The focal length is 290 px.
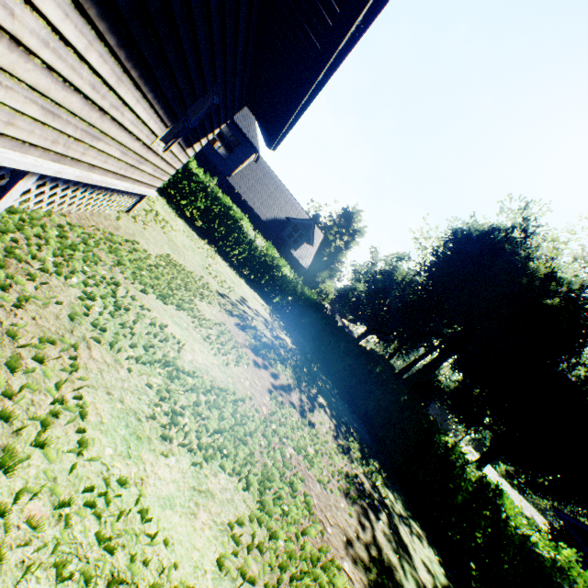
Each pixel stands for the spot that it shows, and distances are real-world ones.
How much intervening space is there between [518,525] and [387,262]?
68.8 metres

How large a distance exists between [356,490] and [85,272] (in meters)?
6.23

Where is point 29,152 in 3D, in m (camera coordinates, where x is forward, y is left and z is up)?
(2.98, 2.68, 1.43)

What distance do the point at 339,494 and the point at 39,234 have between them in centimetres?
605

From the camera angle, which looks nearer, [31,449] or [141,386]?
[31,449]

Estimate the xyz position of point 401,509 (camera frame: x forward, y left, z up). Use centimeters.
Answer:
(764, -280, -560)

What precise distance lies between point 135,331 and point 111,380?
3.29 ft

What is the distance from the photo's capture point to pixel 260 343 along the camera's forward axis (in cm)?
868

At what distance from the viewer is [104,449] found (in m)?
2.38

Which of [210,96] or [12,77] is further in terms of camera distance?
[210,96]

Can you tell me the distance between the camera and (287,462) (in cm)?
431

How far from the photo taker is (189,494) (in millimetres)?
2730

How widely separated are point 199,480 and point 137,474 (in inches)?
27.7

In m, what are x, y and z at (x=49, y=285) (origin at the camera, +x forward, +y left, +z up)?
(3.20, 2.67, 0.10)

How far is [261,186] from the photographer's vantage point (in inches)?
1083

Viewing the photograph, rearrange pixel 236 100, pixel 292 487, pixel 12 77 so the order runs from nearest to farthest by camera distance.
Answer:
pixel 12 77
pixel 292 487
pixel 236 100

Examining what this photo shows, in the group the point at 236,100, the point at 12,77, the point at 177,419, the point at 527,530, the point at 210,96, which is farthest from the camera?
the point at 527,530

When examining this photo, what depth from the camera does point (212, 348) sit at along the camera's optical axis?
18.1 ft

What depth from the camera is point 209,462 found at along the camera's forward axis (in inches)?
126

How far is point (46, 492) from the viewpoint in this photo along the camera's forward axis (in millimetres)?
1847

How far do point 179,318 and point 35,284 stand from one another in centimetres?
253

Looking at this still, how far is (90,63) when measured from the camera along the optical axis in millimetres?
2629

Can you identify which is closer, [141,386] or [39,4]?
[39,4]
